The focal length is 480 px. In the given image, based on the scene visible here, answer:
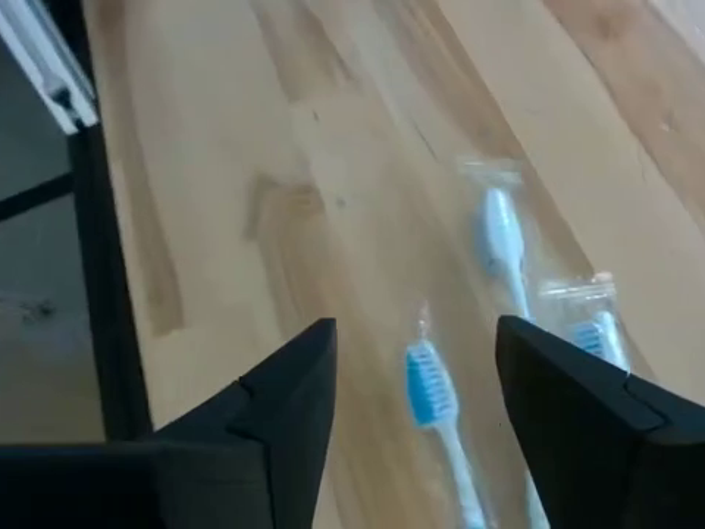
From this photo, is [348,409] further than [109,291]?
No

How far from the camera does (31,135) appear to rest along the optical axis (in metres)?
0.265

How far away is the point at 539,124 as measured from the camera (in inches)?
7.94

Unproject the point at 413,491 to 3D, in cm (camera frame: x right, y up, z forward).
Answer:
(2.1, -7.9, 16.6)

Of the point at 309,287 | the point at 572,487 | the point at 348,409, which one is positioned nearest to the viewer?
the point at 572,487

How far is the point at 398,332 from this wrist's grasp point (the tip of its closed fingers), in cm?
7.8

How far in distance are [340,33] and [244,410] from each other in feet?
0.734

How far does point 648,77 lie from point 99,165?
0.263 metres

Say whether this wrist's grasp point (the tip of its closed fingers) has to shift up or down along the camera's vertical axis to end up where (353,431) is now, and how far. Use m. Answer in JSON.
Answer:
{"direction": "down", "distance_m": 0.044}

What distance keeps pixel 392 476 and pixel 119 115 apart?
0.223 metres

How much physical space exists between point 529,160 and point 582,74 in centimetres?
5.0

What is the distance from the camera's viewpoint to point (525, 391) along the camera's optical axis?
8.9cm

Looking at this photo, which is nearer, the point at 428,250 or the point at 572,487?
the point at 572,487

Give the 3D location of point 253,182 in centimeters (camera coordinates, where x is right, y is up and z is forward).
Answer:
(-4.6, 3.8, 22.4)

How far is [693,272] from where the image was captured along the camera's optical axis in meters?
0.168

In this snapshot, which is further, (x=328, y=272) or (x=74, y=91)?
(x=74, y=91)

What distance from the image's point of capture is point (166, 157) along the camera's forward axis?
24.0 cm

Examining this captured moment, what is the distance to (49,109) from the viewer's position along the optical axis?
26.0cm

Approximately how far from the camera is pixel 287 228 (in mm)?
212

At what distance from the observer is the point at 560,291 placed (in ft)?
0.579

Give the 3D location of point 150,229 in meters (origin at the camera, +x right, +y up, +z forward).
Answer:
(-0.094, 0.016, 0.228)

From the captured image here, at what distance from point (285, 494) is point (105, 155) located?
0.234 m

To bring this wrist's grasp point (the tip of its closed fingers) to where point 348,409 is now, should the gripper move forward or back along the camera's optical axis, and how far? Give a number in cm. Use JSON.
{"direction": "forward", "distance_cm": 7.2}

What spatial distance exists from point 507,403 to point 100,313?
0.188m

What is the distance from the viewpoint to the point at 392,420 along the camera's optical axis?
175 millimetres

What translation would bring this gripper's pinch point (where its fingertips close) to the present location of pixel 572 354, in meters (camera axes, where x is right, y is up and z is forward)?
(0.022, 0.001, -0.025)

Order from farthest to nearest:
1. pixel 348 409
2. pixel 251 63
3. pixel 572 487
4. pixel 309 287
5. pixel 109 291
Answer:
pixel 251 63, pixel 109 291, pixel 309 287, pixel 348 409, pixel 572 487
